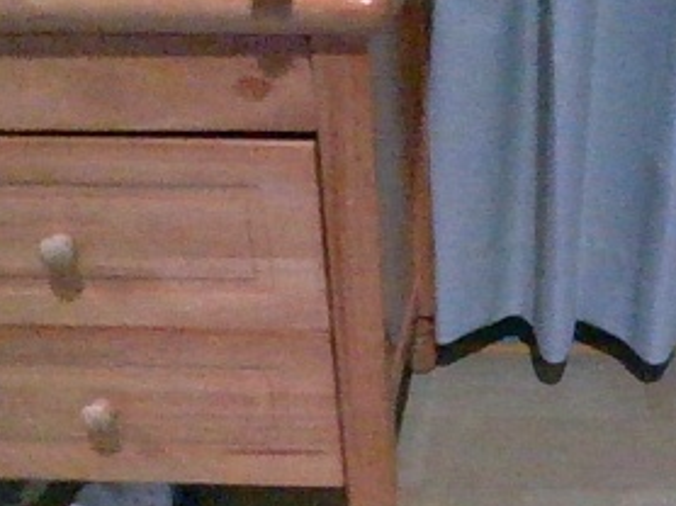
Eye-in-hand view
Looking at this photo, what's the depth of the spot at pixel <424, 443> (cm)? Estimated at 105.5 centimeters.
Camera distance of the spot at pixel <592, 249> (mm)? 1070 millimeters or so.
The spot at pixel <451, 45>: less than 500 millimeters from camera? no
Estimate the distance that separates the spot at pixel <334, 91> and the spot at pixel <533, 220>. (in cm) I get 50.1 centimeters.
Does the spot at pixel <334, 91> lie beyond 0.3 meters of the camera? yes
